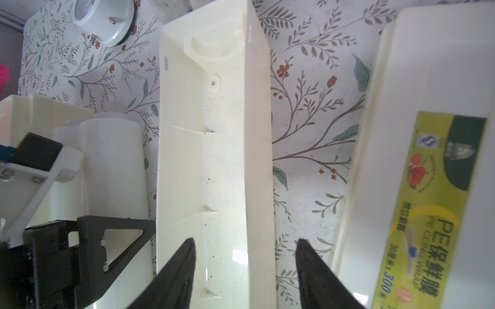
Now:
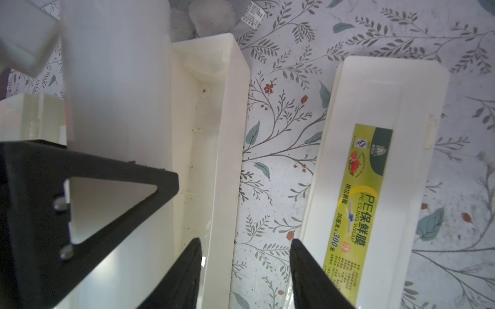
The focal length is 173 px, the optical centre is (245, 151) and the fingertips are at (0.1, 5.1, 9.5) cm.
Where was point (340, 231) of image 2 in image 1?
[395, 270]
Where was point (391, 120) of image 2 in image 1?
[481, 103]
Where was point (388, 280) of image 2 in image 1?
out of view
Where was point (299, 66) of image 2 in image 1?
[324, 37]
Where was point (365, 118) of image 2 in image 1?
[434, 102]
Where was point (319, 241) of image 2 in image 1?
[361, 282]
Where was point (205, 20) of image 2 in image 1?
out of view
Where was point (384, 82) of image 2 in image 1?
[469, 42]
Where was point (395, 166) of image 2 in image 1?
[488, 176]
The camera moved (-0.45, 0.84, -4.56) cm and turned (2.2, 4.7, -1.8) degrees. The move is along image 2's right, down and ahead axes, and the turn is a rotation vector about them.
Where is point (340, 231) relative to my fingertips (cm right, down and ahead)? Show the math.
In image 1: (395, 270)
Lens distortion: small
Corrected for the turn = (395, 270) rotated by (-2.2, -4.7, 1.8) degrees = (372, 276)
Disparity in y = 276 - 231 = 45 px
Pixels from centre = 276 - 151 = 125 px
Depth = (focal length × move down - pixels from centre × move ahead) / disparity = (173 × 0.84 - 125 × (-4.56)) / 45 = (145.32 - (-570)) / 45 = 715.32 / 45 = 15.9 cm
Right of the camera ≈ 8.8 cm
Down from the camera ≈ 6.8 cm
From the fingertips = (right, down, depth) - fingertips = (8.8, 6.8, 15.9) - (0.1, 5.1, 9.5) = (8.7, 1.7, 6.4) cm
Would the fingertips close on that exact spot? no
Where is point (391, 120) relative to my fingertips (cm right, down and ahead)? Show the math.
In image 1: (481, 103)
Lens distortion: small
Corrected for the turn = (481, 103) rotated by (-2.2, -4.7, 1.8) degrees = (444, 121)
Disparity in x = 444 - 391 = 53 px
Pixels from centre = 444 - 245 = 199 px
Depth = (focal length × move right - pixels from centre × move ahead) / disparity = (173 × (-0.45) - 199 × (-4.56)) / 53 = (-77.85 - (-907.44)) / 53 = 829.59 / 53 = 15.7 cm
Right of the camera ≈ 13.3 cm
Down from the camera ≈ -2.6 cm
From the fingertips = (right, down, depth) - fingertips = (13.3, -2.6, 15.7) - (0.1, 5.1, 9.5) = (13.2, -7.7, 6.2) cm
Would the fingertips close on that exact spot? no
